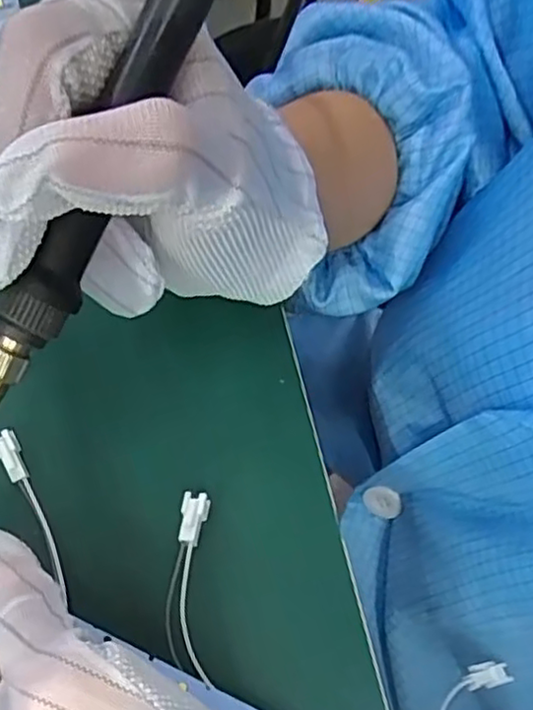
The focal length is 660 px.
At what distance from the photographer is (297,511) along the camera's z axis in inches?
10.28

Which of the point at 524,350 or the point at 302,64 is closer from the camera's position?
the point at 524,350

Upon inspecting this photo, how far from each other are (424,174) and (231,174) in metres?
0.14

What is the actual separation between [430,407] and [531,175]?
9.8cm

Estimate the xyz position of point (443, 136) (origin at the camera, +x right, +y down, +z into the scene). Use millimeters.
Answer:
(63, -77, 291)

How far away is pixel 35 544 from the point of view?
221 millimetres

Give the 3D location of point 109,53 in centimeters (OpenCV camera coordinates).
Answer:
(-3.8, -6.7, 16.7)

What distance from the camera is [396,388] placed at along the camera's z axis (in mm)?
329

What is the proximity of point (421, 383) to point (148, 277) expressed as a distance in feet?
0.51

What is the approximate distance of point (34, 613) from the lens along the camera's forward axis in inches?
6.24

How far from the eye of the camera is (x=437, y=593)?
0.29 m

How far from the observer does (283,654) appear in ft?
0.75

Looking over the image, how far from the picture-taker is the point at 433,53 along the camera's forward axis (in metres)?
0.30

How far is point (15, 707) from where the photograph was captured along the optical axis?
135mm

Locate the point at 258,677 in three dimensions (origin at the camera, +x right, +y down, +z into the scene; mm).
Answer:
(-2, 115, 218)

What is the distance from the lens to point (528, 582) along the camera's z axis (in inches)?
9.49

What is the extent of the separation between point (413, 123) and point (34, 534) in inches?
8.49

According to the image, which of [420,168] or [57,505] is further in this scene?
[420,168]

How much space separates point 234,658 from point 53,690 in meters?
0.10

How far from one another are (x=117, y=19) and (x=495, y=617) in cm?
23.8
